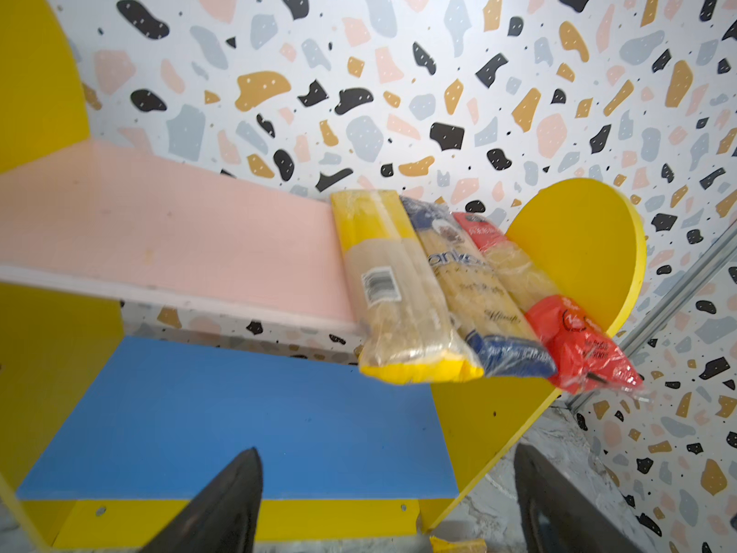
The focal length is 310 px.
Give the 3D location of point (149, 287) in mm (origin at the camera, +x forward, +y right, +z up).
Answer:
(205, -137, -7)

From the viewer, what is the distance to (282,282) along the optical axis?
0.803ft

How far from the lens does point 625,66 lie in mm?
447

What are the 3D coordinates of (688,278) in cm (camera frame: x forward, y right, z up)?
(64.6, 72.2, -0.3)

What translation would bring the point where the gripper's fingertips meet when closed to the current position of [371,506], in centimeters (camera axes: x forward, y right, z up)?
(41.1, 0.0, -30.3)

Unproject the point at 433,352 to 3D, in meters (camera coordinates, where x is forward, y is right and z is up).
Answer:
(0.190, 0.041, -0.045)

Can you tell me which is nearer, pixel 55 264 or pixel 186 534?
pixel 186 534

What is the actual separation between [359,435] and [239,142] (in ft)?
1.416

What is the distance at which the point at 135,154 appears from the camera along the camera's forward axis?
0.342m

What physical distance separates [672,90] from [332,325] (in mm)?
636

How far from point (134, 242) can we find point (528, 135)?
52.9cm

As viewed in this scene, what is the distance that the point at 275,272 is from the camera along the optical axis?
0.253 metres

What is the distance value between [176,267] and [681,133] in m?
0.751

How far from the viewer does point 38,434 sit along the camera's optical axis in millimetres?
330

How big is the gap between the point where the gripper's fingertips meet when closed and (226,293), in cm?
17.0

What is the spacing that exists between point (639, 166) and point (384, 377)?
627 mm

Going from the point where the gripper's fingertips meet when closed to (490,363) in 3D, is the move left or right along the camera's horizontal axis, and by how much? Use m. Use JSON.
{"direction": "right", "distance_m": 0.082}

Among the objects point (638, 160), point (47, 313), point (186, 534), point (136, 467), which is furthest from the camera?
point (638, 160)

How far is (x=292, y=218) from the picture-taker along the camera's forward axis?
0.332 meters

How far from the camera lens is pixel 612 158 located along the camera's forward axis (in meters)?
0.515

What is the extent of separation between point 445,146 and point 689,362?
28.24 inches

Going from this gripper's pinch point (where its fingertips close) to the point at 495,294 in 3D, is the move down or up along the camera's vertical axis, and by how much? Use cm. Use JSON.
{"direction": "up", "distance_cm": 4.0}

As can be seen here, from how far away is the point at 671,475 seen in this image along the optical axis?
0.628 meters

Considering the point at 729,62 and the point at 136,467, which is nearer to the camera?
the point at 136,467

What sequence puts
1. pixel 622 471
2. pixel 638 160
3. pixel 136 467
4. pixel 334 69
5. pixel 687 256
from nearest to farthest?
1. pixel 136 467
2. pixel 334 69
3. pixel 638 160
4. pixel 687 256
5. pixel 622 471

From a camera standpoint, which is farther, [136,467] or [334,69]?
[334,69]

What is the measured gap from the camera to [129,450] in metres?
0.364
